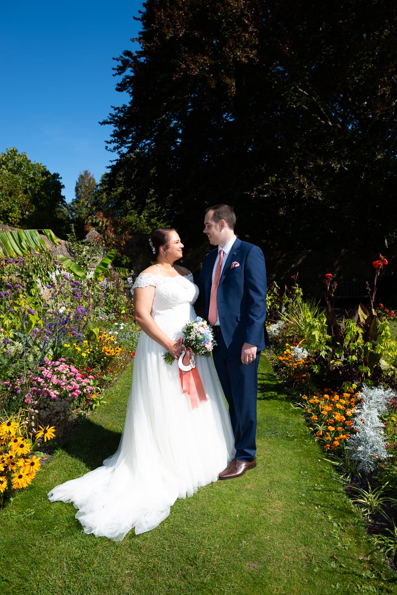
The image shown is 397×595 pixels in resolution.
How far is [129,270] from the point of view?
1353 centimetres

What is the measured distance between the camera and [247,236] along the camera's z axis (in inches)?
558

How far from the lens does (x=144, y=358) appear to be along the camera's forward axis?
3648 mm

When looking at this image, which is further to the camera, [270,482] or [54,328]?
[54,328]

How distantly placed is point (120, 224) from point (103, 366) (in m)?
14.0

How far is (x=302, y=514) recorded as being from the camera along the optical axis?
3.18m

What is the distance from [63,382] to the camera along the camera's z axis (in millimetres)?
4672

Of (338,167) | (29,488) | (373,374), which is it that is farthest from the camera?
(338,167)

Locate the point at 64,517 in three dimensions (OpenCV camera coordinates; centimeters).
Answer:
(-112, 184, 318)

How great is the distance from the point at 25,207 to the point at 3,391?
108ft

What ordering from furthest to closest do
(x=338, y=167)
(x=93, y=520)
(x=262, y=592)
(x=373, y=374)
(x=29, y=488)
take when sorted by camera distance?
(x=338, y=167) > (x=373, y=374) > (x=29, y=488) > (x=93, y=520) > (x=262, y=592)

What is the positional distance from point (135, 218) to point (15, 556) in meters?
31.5

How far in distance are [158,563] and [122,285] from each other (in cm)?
869

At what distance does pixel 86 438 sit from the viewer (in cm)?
464

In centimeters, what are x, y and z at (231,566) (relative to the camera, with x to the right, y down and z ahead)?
(23, 187, 265)

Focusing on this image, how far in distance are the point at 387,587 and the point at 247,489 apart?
4.44ft

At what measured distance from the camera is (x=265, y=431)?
480 centimetres

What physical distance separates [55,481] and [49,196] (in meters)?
36.1

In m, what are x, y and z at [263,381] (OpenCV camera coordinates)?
(1.13, 1.46, 6.62)

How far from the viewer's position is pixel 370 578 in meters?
2.51

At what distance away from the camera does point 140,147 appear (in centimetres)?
1517

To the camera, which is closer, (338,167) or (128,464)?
(128,464)

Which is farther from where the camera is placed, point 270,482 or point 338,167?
point 338,167
